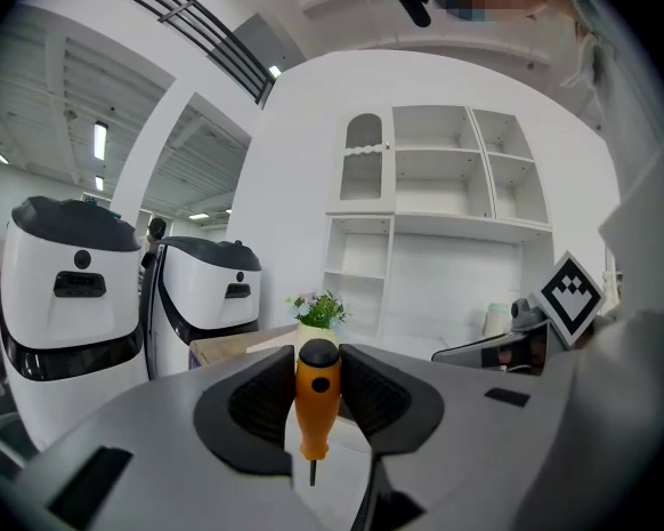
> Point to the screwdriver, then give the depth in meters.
(318, 401), 0.09 meters
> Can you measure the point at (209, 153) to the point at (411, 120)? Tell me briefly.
2.86 meters or so.
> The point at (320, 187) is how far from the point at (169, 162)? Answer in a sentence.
My estimate is 3.37 meters.
